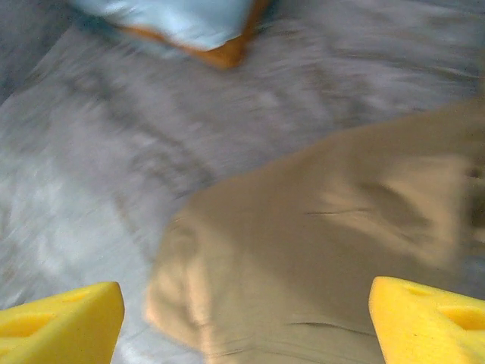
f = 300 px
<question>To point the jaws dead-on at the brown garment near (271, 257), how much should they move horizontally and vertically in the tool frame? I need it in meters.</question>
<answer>Right: 0.03 m, down: 0.14 m.</answer>
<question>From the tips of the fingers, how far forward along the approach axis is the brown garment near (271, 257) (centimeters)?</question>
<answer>19 cm.</answer>
